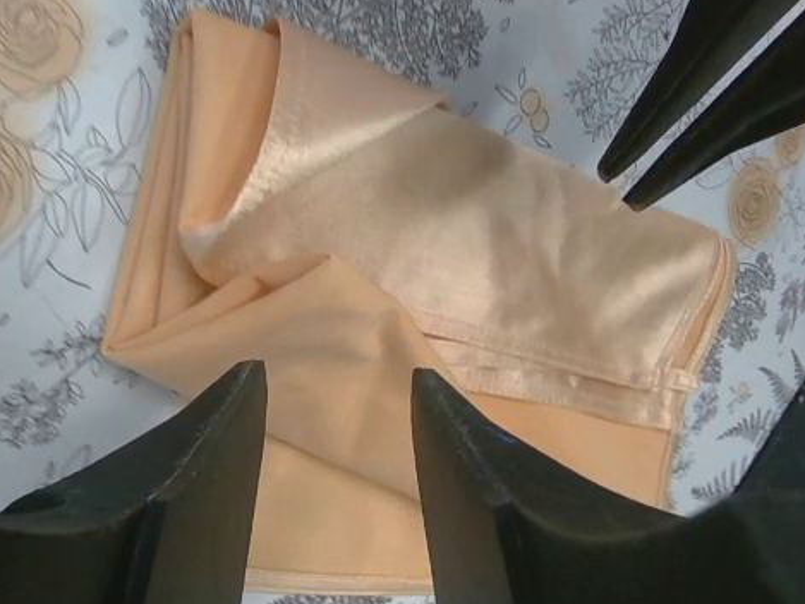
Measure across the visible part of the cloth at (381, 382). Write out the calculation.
Actual size ≈ 16.3 cm
Opposite edges: (314, 590), (467, 120)
Apparent size = √((467 - 314)² + (590 - 120)²) = 494 px
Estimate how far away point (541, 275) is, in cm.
24.3
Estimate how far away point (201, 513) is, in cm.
8.4
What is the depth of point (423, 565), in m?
0.24
